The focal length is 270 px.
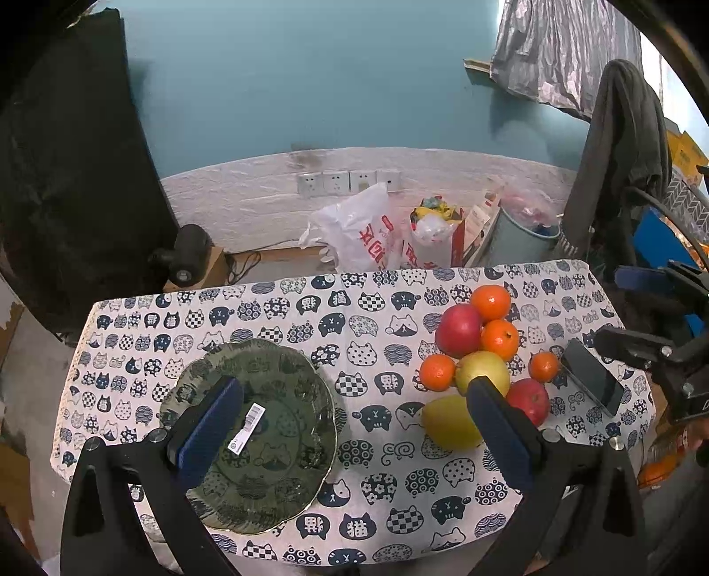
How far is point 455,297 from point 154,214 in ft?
3.085

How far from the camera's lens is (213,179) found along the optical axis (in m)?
0.769

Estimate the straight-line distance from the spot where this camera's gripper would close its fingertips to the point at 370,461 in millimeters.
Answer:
202

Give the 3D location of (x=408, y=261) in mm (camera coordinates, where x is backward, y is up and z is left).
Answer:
(-925, 131, -193)

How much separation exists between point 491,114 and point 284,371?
3.009ft

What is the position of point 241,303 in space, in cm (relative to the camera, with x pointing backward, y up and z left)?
(-41.8, -0.6, 18.2)

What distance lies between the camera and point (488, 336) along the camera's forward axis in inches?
13.66

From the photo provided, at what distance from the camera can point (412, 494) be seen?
243 millimetres

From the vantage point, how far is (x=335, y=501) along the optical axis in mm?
236

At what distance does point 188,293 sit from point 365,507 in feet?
1.433

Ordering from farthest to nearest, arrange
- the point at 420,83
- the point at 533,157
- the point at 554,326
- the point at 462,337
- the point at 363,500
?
the point at 533,157 → the point at 420,83 → the point at 554,326 → the point at 462,337 → the point at 363,500

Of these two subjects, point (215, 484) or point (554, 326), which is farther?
point (554, 326)

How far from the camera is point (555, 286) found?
432 mm

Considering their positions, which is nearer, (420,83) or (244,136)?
(420,83)

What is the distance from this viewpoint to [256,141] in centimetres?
69.4

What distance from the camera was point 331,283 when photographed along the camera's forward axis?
42.9 centimetres

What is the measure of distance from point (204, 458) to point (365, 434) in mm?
248

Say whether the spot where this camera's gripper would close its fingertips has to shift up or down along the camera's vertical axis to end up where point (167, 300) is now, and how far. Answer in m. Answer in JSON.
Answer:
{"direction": "up", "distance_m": 0.033}

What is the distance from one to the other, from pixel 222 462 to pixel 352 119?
0.855m

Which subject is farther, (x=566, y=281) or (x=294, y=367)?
(x=566, y=281)

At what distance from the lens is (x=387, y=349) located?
14.59 inches

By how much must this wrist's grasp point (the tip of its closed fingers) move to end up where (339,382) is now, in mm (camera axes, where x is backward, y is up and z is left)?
(-195, -67, 16)

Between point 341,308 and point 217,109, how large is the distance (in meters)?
0.724

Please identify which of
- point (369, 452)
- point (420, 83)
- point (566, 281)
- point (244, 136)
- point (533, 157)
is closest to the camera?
point (369, 452)

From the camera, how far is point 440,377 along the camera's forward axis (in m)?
0.313

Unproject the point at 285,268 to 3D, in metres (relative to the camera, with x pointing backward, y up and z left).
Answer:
(-1.011, 0.119, 0.257)

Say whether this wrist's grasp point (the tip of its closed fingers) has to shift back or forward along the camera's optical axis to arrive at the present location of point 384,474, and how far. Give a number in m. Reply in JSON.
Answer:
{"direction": "forward", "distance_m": 0.129}
